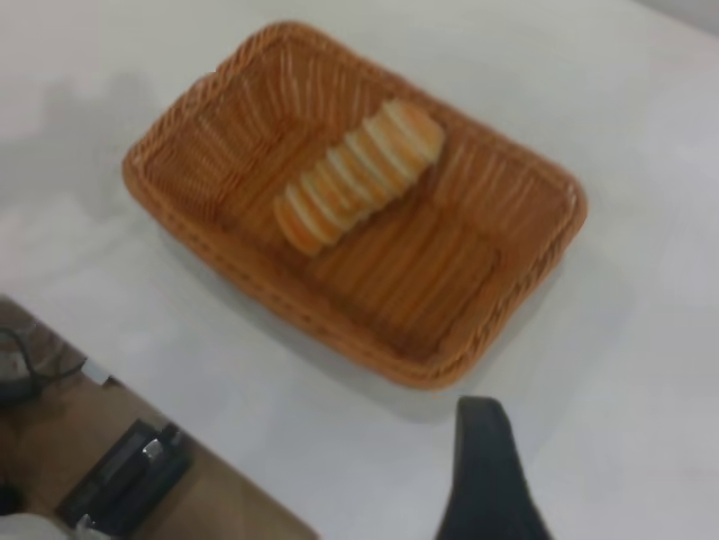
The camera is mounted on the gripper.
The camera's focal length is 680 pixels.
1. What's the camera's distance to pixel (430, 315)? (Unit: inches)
20.3 inches
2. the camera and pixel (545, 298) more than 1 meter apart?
no
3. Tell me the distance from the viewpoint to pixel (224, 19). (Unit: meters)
0.665 meters
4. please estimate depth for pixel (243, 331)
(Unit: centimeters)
53.1 centimeters
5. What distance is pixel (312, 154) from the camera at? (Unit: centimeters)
58.1 centimeters
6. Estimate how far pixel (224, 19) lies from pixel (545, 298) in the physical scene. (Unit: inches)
15.9 inches
